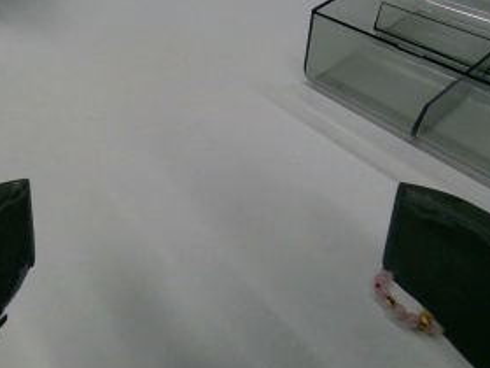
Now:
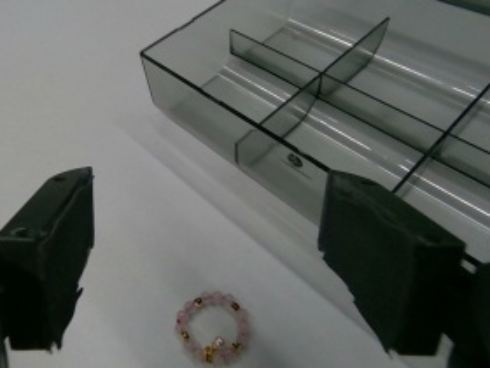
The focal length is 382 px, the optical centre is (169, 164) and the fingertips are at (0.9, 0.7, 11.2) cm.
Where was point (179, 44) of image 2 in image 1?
[345, 6]
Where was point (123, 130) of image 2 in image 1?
[264, 98]
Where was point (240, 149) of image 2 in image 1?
[430, 109]
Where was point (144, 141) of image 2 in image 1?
[289, 108]
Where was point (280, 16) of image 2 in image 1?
out of view
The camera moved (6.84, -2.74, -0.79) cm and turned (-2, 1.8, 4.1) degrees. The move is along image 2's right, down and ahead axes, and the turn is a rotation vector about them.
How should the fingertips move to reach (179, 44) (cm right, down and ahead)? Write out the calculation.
Same point in image 1: (345, 6)
Lens distortion: small
With the camera's turn undone = (345, 6) rotated by (2, -1.8, -4.1) degrees = (321, -19)
Parallax in x = 321 - 179 = 142 px
Pixels from centre = 321 - 169 = 152 px
Depth = (focal length * move right - pixels from centre * move ahead) / parallax = (382 * 6.84 - 152 * (-0.79)) / 142 = (2612.88 - (-120.08)) / 142 = 2732.96 / 142 = 19.2 cm
Right of the camera = (x - centre x) * depth / focal length = (179 - 169) * 19.2 / 382 = 0.5 cm
Down from the camera = (y - centre y) * depth / focal length = (44 - 164) * 19.2 / 382 = -6.0 cm
Offset = (right, down, depth) - fingertips = (0.5, -6.0, 19.2) - (0.9, 0.7, 11.2) = (-0.4, -6.7, 8.0) cm
Is that point where the fingertips would close? no
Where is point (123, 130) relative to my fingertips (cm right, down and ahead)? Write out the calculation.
Same point in image 1: (264, 98)
Lens distortion: small
With the camera's turn undone = (264, 98) rotated by (2, -1.8, -4.1) degrees = (247, 78)
Parallax in x = 247 - 123 = 124 px
Pixels from centre = 247 - 169 = 78 px
Depth = (focal length * move right - pixels from centre * move ahead) / parallax = (382 * 6.84 - 78 * (-0.79)) / 124 = (2612.88 - (-61.62)) / 124 = 2674.5 / 124 = 21.6 cm
Right of the camera = (x - centre x) * depth / focal length = (123 - 169) * 21.6 / 382 = -2.6 cm
Down from the camera = (y - centre y) * depth / focal length = (130 - 164) * 21.6 / 382 = -1.9 cm
Offset = (right, down, depth) - fingertips = (-2.6, -1.9, 21.6) - (0.9, 0.7, 11.2) = (-3.5, -2.6, 10.4) cm
Is that point where the fingertips would close? no
